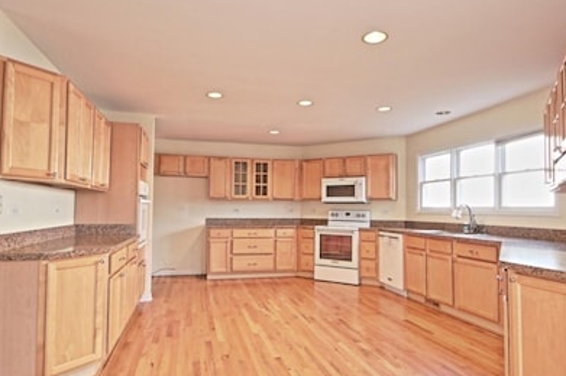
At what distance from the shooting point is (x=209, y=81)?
360 centimetres

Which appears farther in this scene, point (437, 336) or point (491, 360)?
point (437, 336)

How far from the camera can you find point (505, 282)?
2250mm

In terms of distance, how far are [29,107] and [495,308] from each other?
406cm

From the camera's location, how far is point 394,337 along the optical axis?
139 inches

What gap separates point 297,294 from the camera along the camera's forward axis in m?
5.27

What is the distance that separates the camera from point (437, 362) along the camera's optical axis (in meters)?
2.98

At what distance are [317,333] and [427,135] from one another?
3.50 m

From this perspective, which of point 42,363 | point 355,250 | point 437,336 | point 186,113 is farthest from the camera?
point 355,250

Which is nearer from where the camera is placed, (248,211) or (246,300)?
(246,300)

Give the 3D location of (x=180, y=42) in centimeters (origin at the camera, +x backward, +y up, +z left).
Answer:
(-275, 102, 72)

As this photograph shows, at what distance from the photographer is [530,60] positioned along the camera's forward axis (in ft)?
9.92

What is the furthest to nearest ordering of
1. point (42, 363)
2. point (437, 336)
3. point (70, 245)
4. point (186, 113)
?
point (186, 113), point (437, 336), point (70, 245), point (42, 363)

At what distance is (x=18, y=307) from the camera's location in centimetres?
232

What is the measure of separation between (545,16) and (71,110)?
3168 mm

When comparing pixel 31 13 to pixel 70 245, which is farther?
pixel 70 245

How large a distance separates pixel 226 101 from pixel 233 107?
0.80 ft

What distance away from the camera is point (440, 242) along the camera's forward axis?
4.46 metres

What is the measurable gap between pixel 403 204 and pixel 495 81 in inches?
115

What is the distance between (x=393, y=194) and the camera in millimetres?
6128

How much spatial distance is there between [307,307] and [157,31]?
333 centimetres

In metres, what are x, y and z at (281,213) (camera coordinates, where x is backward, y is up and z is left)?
(-7.19, -0.46, 0.03)

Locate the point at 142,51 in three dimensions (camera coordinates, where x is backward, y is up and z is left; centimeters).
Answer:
(-292, 102, 105)
